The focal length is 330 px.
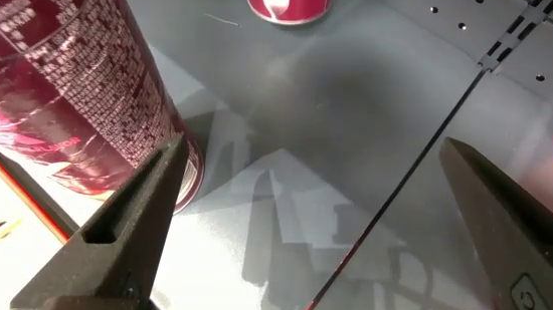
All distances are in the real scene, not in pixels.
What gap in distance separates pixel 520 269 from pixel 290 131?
0.188 metres

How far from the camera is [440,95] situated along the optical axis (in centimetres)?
26.0

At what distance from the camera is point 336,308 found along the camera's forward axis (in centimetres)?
20.7

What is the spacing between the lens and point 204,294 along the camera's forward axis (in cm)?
21.3

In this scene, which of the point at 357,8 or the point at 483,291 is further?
the point at 357,8

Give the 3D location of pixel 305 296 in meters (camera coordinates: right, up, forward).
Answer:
(0.019, -0.091, 0.210)

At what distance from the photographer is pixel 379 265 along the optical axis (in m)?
0.216

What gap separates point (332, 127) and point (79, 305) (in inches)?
8.35

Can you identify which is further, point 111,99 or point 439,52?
point 439,52

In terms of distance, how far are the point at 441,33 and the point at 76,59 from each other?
282 mm

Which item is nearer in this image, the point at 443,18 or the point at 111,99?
the point at 111,99

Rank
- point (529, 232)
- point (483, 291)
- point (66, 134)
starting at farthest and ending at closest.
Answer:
point (483, 291) > point (66, 134) > point (529, 232)

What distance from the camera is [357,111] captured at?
0.257 metres

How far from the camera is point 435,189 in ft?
0.770

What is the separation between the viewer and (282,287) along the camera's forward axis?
0.212 meters

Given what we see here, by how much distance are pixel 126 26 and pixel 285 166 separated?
15.2 cm

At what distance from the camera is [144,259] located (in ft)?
0.280

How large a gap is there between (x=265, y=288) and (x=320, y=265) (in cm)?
3.8

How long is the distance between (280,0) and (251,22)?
0.046 meters

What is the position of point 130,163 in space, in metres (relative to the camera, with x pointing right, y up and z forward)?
(-0.062, -0.003, 0.143)

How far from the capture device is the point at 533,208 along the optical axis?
80 millimetres

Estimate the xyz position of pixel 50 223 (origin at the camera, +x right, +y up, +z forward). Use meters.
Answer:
(-0.145, -0.044, 0.217)

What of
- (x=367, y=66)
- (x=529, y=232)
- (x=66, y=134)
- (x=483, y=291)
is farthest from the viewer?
(x=367, y=66)
